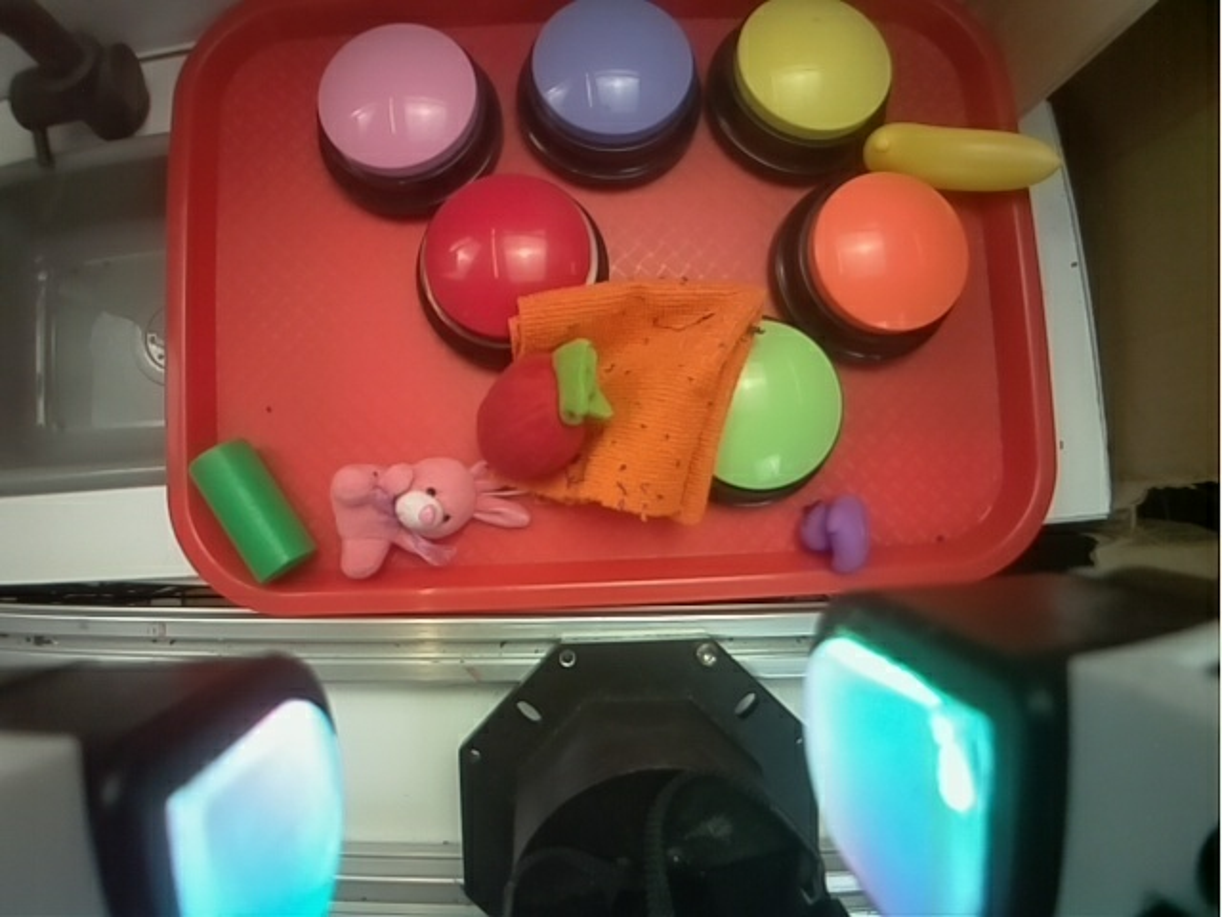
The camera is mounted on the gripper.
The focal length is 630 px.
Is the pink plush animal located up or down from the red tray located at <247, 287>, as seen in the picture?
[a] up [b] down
b
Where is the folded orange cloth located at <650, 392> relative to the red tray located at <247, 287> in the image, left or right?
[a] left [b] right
b
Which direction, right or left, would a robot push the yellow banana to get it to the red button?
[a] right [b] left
b
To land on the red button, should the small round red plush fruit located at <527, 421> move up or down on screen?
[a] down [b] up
b
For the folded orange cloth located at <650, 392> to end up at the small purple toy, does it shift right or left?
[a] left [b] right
b
